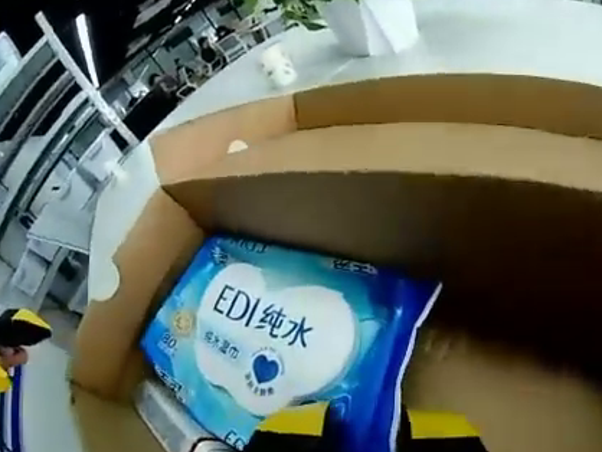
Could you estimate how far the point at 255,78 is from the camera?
0.72 meters

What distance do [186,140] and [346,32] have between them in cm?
35.8

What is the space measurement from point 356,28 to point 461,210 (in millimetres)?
445

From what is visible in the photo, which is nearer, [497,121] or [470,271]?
[470,271]

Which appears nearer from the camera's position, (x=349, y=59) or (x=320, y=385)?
(x=320, y=385)

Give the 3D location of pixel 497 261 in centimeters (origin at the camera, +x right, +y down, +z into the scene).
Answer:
(6.3, 1.0, 8.3)

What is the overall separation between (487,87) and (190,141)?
0.21 metres

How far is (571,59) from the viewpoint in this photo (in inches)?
8.36

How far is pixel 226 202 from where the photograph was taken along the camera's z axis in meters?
0.16

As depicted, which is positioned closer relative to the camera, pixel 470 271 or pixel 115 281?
pixel 470 271

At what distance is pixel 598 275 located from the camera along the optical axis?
57mm

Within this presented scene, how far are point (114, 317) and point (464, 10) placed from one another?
0.76 metres

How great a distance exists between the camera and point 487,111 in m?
0.17

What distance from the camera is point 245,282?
173mm

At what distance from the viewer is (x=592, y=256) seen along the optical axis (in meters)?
0.06

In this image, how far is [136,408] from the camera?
0.17 m

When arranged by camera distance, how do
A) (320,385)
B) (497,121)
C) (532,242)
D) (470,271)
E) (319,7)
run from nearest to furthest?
1. (532,242)
2. (470,271)
3. (320,385)
4. (497,121)
5. (319,7)

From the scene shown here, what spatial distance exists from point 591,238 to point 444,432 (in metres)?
0.07

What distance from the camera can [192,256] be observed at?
21.7cm

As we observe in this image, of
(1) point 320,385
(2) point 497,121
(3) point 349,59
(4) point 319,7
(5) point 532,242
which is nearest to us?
(5) point 532,242

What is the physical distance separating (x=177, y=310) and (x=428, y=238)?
0.540ft

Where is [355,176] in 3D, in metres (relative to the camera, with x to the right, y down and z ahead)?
(0.016, -0.016, 0.093)

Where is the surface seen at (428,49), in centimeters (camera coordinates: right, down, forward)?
(16.8, -26.6, 36.4)
